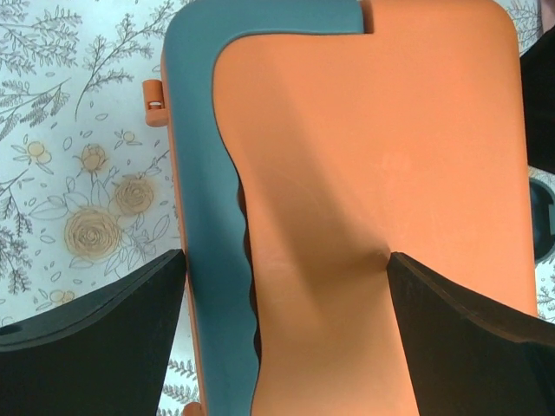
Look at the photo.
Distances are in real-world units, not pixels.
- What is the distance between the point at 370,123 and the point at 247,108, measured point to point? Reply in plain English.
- Going straight from the point at 370,123 to the point at 247,108 covers 48 mm.
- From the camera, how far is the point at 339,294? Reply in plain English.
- The point at 339,294 sits 146 mm from the camera.
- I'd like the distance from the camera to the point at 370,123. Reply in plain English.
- In this image, the depth of the point at 370,123 is roughly 143 mm.
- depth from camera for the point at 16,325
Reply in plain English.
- The distance from the camera to the point at 16,325 is 79 mm.
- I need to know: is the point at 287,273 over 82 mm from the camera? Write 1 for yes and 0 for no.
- 1
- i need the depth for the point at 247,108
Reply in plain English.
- The image puts the point at 247,108 at a depth of 136 mm.
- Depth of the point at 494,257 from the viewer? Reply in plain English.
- The distance from the camera to the point at 494,257 comes out to 152 mm.
